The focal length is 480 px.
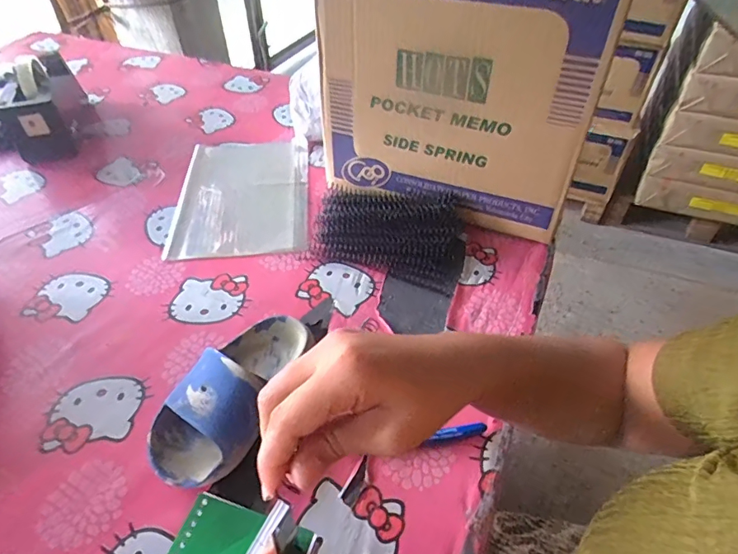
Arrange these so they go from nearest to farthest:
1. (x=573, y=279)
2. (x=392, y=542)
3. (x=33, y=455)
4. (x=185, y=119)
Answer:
(x=392, y=542) → (x=33, y=455) → (x=185, y=119) → (x=573, y=279)

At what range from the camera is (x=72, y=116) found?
2.520ft

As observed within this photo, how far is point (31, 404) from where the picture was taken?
1.450ft

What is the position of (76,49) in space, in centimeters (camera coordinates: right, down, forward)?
(-65.1, -50.6, 106.0)

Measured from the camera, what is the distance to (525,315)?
1.667 ft

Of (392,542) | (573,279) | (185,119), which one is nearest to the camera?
(392,542)

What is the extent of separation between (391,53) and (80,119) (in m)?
0.577

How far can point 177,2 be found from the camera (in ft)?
6.062

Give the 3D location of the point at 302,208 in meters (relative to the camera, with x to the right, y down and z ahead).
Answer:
(-0.091, -0.093, 0.650)

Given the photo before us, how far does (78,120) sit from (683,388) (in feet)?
2.926

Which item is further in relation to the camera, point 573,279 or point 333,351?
point 573,279

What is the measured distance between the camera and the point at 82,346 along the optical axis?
0.487 meters

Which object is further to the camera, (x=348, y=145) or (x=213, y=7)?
(x=213, y=7)

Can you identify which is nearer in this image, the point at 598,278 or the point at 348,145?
the point at 348,145

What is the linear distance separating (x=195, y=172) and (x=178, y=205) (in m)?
0.075

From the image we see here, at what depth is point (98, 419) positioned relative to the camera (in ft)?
1.420

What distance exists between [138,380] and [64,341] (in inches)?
4.04

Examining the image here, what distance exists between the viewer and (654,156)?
163.0 centimetres

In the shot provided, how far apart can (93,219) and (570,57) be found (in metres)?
0.601

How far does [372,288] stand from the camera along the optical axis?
21.26 inches

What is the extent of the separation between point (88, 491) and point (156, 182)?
44.5cm

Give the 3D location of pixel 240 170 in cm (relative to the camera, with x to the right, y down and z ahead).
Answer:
(-19.1, -15.8, 70.7)

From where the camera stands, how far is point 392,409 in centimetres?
22.9
